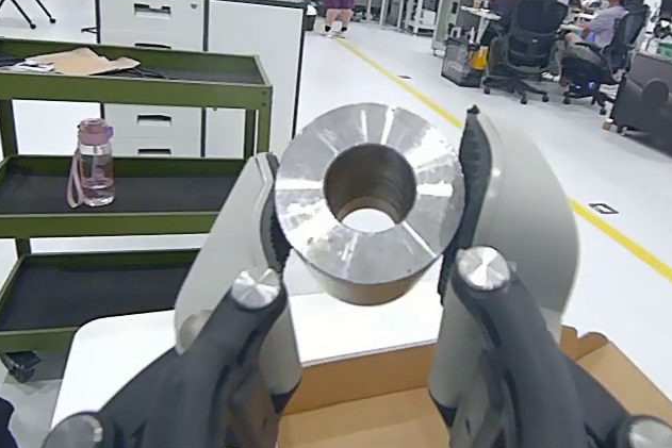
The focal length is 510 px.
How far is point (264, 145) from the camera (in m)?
1.234
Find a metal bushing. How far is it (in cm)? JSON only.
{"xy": [359, 265], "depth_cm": 10.2}
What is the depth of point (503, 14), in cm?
443.3
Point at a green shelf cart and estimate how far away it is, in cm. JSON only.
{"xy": [51, 293], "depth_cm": 134.4}
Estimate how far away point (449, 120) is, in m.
3.542
